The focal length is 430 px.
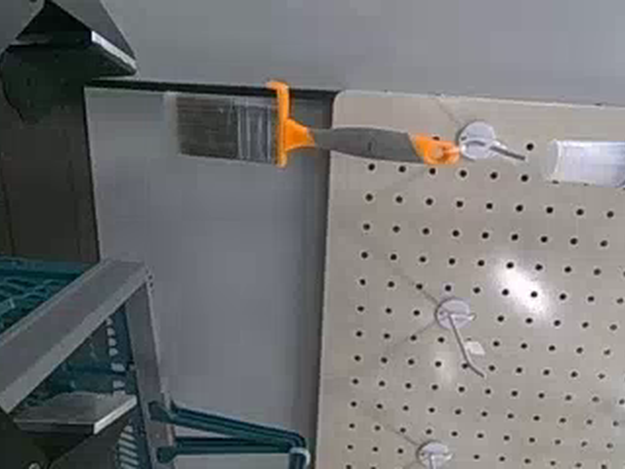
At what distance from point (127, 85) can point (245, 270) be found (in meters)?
0.221

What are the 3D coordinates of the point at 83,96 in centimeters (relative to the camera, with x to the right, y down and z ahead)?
(-23.0, -13.9, 44.5)

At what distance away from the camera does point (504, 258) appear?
0.406 m

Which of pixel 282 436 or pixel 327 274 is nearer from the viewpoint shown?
pixel 282 436

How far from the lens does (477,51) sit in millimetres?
387

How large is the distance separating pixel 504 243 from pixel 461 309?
0.080 metres

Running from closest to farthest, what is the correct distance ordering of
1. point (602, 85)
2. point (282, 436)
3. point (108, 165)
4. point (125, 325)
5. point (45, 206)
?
1. point (125, 325)
2. point (282, 436)
3. point (602, 85)
4. point (45, 206)
5. point (108, 165)

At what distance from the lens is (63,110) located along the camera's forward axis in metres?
0.427

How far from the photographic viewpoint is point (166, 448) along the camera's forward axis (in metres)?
0.348

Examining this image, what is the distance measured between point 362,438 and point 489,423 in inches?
5.65

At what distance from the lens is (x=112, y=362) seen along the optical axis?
325mm

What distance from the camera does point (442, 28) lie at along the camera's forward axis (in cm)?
38.5

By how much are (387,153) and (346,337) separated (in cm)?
20.8

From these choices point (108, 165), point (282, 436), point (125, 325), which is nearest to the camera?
point (125, 325)

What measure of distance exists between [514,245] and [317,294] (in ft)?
0.694

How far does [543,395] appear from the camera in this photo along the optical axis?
0.437m

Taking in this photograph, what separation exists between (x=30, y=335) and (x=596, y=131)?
44.5 centimetres

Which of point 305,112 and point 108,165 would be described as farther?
point 108,165

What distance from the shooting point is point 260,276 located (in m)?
0.473

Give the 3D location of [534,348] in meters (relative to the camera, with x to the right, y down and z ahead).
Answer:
(0.233, 0.120, 0.425)

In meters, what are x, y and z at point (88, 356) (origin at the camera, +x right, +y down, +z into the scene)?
(-0.165, 0.091, 0.325)

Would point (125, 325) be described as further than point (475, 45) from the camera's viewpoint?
No

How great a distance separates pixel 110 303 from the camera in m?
0.254
